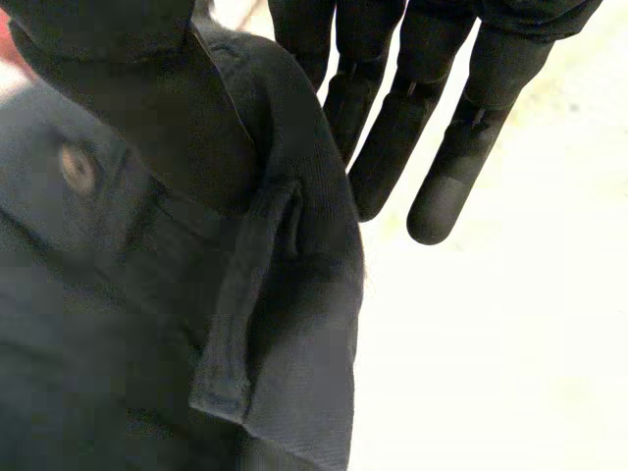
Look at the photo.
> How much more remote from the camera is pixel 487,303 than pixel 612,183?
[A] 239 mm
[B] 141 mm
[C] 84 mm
[C]
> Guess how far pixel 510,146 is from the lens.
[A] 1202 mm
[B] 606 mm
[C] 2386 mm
[B]
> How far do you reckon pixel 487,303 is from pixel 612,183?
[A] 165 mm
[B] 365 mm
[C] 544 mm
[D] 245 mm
[D]
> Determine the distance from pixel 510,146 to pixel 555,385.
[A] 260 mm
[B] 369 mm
[B]
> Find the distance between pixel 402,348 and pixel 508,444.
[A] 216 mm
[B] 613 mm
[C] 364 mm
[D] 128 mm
[A]
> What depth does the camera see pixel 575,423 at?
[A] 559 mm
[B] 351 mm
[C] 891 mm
[A]
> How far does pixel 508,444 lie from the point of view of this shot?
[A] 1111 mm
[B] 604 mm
[B]
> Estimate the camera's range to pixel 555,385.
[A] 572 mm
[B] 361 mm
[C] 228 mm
[A]
